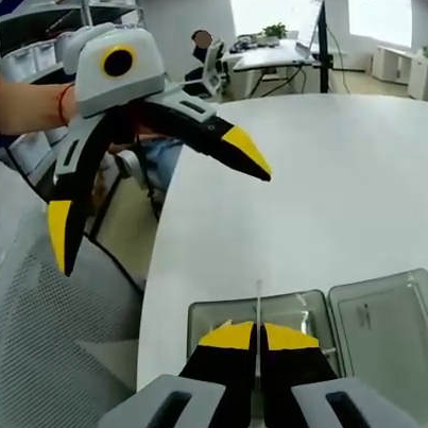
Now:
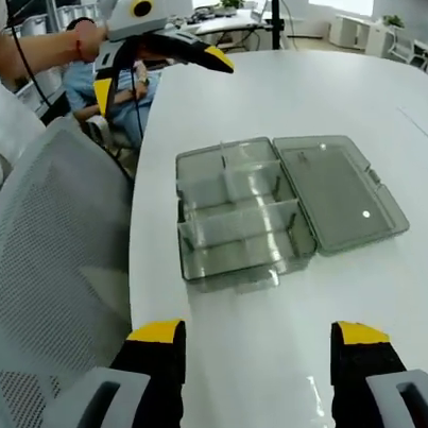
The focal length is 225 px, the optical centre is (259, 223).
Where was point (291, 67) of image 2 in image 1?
[345, 123]
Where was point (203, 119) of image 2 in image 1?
[235, 207]
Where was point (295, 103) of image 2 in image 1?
[355, 187]
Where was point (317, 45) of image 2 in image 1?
[361, 80]
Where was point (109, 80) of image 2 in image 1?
[68, 201]
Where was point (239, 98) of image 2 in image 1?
[283, 173]
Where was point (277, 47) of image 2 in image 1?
[326, 89]
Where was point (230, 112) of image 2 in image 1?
[272, 198]
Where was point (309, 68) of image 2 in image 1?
[366, 124]
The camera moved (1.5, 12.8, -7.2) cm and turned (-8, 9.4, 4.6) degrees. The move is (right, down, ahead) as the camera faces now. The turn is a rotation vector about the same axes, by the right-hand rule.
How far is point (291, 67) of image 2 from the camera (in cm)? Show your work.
Same point in image 1: (345, 123)
Lens distortion: too large to triangulate
Estimated depth ≈ 52.1 cm
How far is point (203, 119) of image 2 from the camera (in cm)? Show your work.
Same point in image 1: (235, 207)
Lens distortion: too large to triangulate
Estimated depth ≈ 36.7 cm
